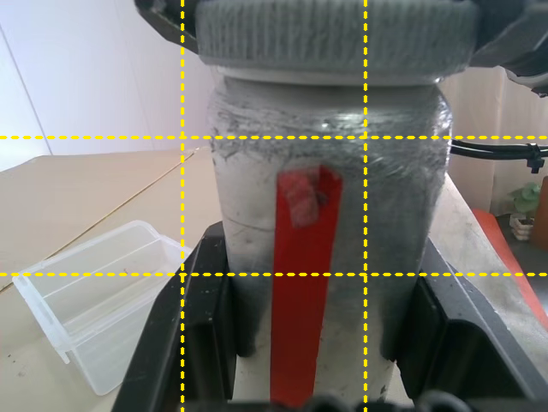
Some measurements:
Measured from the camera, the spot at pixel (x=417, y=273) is 0.066 metres away.
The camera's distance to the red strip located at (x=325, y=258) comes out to 0.057 metres.
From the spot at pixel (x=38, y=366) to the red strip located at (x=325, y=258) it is 0.238 metres.
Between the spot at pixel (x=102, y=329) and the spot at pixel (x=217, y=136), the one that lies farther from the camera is the spot at pixel (x=102, y=329).
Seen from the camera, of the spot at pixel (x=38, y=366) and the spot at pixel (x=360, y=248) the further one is the spot at pixel (x=38, y=366).
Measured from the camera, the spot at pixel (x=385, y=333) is 0.067 metres away.
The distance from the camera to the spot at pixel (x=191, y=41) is 0.062 metres.
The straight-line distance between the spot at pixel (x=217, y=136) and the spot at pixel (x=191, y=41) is 0.019 metres.
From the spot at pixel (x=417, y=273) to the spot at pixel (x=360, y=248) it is 0.017 metres.
